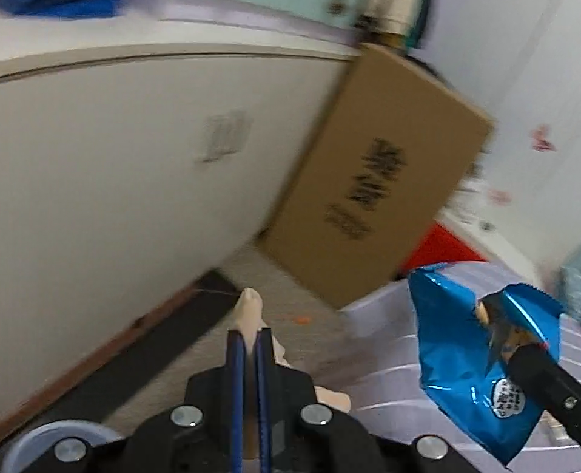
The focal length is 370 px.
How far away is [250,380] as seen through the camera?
4.11 inches

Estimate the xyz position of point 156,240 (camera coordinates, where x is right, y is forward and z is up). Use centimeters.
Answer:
(-27.1, 72.6, -0.8)

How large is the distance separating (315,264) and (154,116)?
89.5 centimetres

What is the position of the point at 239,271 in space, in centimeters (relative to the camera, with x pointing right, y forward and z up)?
(-17.4, 126.0, -12.0)

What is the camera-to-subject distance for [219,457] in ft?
0.221

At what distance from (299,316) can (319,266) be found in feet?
0.616

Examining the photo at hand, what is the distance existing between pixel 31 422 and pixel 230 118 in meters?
0.796

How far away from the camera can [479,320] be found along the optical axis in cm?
15.3

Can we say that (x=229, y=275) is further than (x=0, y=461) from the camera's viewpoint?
Yes

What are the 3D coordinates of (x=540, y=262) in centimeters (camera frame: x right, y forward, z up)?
(126.1, 155.8, -11.4)

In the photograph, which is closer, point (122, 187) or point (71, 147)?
point (71, 147)

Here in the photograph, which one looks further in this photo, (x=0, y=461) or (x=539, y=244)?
(x=539, y=244)

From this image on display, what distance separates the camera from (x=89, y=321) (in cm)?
67.6

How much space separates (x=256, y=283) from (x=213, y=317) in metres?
0.229

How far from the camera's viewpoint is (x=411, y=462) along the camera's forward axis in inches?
2.64

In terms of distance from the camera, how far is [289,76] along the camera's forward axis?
0.760 m

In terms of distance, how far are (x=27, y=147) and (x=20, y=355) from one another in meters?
0.413

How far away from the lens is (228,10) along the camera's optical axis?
0.597 m

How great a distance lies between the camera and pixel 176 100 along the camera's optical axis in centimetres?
50.2

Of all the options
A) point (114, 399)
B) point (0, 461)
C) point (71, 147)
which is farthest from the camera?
point (114, 399)

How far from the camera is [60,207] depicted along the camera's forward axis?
0.425 meters

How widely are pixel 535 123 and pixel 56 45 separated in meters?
1.729

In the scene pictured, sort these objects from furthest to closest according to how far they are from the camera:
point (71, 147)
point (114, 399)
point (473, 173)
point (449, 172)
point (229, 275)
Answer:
1. point (473, 173)
2. point (229, 275)
3. point (449, 172)
4. point (114, 399)
5. point (71, 147)
